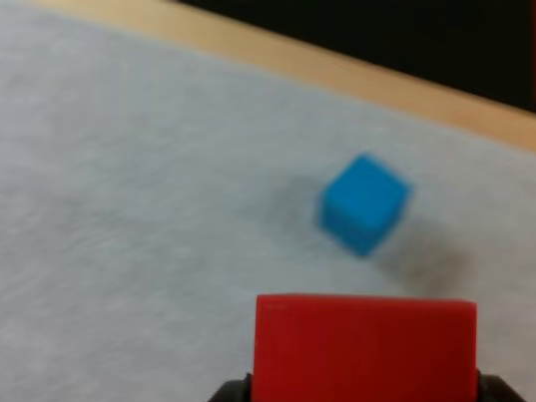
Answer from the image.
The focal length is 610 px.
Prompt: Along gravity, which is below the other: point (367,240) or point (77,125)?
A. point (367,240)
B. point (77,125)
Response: B

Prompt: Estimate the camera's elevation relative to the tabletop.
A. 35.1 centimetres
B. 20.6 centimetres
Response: A

